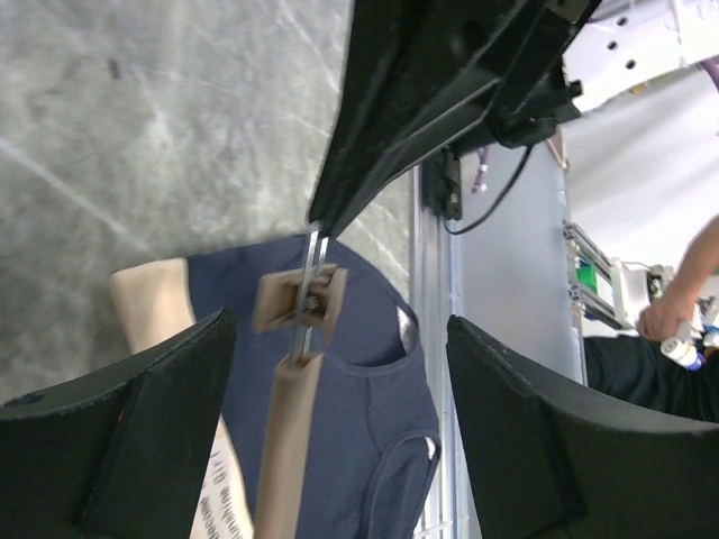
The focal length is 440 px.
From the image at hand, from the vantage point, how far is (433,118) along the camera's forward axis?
0.456ft

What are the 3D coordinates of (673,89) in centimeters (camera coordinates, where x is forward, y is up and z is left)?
(101.6, 42.8, -73.7)

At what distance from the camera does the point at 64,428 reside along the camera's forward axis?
0.211 feet

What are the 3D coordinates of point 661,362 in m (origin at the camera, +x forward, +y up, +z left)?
(0.938, -0.194, -0.654)

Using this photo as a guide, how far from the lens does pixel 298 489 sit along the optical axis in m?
0.156

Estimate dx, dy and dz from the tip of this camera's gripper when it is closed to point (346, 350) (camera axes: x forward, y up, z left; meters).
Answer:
(0.181, -0.041, 0.003)

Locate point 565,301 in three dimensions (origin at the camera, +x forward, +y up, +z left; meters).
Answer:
(0.790, -0.053, -0.375)

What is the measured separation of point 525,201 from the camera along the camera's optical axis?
0.702 m

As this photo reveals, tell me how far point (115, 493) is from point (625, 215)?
75.47 inches

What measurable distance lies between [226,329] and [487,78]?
11.7 cm

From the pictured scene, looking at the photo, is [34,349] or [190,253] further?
[190,253]

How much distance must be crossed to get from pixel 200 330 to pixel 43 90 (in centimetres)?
16.8

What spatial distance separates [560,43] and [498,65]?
1.9 cm

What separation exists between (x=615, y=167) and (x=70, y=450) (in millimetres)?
1590

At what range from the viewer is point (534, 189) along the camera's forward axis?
29.47 inches

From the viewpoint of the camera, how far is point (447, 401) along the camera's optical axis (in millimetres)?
432

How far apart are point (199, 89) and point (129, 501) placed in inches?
9.94

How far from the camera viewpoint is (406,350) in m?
0.386

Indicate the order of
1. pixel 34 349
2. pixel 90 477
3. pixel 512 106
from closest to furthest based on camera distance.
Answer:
1. pixel 90 477
2. pixel 512 106
3. pixel 34 349

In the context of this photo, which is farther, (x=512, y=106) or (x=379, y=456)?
(x=379, y=456)

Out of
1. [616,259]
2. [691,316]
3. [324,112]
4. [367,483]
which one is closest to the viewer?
[367,483]

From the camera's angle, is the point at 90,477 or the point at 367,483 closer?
the point at 90,477

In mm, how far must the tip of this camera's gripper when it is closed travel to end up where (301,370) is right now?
21

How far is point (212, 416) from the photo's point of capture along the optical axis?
128 millimetres

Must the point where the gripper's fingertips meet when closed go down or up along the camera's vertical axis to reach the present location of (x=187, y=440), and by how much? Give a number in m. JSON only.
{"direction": "down", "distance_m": 0.024}

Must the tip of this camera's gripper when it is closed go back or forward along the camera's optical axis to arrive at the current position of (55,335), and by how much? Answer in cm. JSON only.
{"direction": "forward", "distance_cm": 4.6}

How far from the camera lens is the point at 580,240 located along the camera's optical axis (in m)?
0.860
